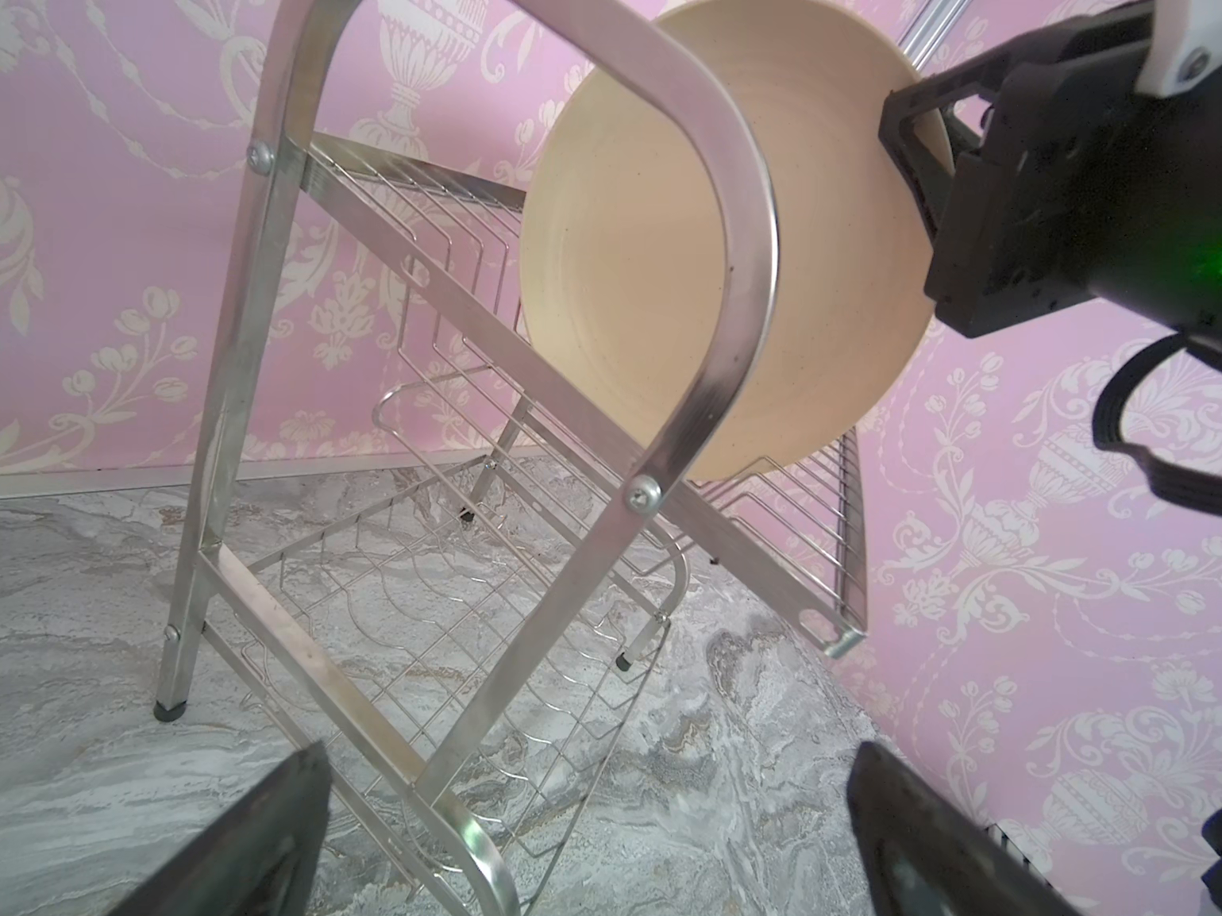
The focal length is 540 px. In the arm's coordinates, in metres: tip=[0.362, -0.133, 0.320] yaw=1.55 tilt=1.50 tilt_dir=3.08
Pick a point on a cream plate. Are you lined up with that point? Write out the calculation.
Cream plate: pixel (814, 64)
Spot straight below the gripper: below the picture
Gap right in the picture ≈ 0.028 m
Gap up in the picture ≈ 0.219 m
Picture right, in the arm's axes = (cos(yaw), sin(yaw)) = (cos(1.55), sin(1.55)) = (0.021, 1.000)
Picture up, in the arm's axes = (-sin(yaw), cos(yaw)) = (-1.000, 0.021)
Move = gap right × picture right + gap up × picture up = 0.028 × (0.021, 1.000) + 0.219 × (-1.000, 0.021) = (-0.218, 0.033) m
Target = tip + move = (0.362, -0.133) + (-0.218, 0.033) = (0.144, -0.100) m
Length of the move = √((-0.218)² + 0.033²) = 0.220 m
Lined up (within 0.02 m)? 0.220 ≥ 0.02, so no
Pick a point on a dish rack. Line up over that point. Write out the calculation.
Dish rack: pixel (454, 629)
Spot straight below the gripper: below the picture
Gap right in the picture ≈ 0.033 m
Gap up in the picture ≈ 0.290 m
Picture right, in the arm's axes = (cos(yaw), sin(yaw)) = (cos(1.55), sin(1.55)) = (0.021, 1.000)
Picture up, in the arm's axes = (-sin(yaw), cos(yaw)) = (-1.000, 0.021)
Move = gap right × picture right + gap up × picture up = 0.033 × (0.021, 1.000) + 0.290 × (-1.000, 0.021) = (-0.289, 0.039) m
Target = tip + move = (0.362, -0.133) + (-0.289, 0.039) = (0.073, -0.094) m
Length of the move = √((-0.289)² + 0.039²) = 0.292 m
Lined up before moving (within 0.02 m)? 0.292 ≥ 0.02, so no
